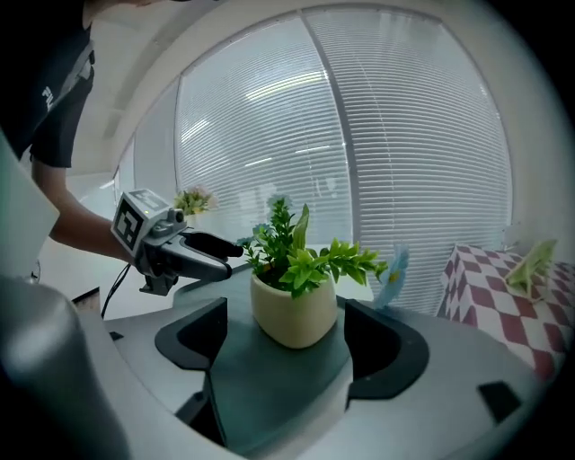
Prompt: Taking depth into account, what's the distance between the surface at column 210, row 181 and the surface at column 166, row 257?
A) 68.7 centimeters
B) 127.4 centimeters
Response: A)

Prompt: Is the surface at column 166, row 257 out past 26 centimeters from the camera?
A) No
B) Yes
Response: A)

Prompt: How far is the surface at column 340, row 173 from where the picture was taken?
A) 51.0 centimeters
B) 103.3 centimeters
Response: A)

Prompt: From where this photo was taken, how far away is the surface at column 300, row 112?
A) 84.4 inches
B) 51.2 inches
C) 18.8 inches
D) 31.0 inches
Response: C)

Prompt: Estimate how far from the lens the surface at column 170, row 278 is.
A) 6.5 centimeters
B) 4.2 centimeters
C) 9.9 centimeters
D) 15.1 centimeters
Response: D)

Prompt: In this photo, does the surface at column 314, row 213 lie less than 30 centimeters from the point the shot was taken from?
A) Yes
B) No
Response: B)

